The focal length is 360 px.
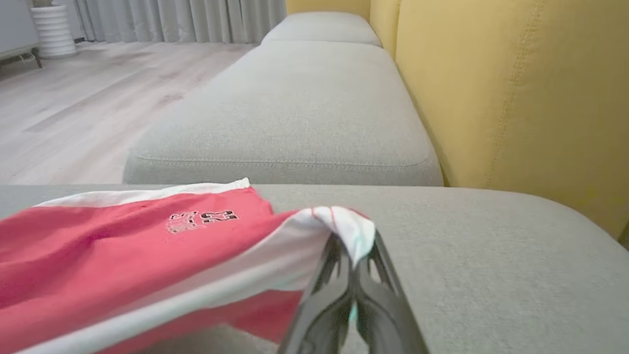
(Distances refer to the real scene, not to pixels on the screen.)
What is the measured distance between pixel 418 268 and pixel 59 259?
0.278 meters

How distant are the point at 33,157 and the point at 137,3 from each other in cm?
270.2

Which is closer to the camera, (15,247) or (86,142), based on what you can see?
(15,247)

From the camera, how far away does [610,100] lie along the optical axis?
48.3 cm

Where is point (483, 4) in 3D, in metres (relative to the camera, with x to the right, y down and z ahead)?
(0.277, -0.283, 0.589)

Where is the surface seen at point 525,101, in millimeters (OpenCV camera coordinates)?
(307, -110, 509)

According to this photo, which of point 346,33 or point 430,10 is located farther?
point 346,33

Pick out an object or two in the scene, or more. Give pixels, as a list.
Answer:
- garment (63, 282)

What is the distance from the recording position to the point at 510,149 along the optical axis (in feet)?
1.790

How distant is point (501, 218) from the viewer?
39.3 cm

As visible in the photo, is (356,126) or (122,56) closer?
(356,126)

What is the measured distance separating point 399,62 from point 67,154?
1.333 meters

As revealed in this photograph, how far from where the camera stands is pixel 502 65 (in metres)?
0.523

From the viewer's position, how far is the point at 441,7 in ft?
2.772

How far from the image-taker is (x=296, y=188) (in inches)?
18.63

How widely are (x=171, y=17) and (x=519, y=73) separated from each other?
379.9cm

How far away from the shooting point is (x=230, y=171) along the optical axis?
61.9cm

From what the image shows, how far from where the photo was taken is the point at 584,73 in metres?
0.472
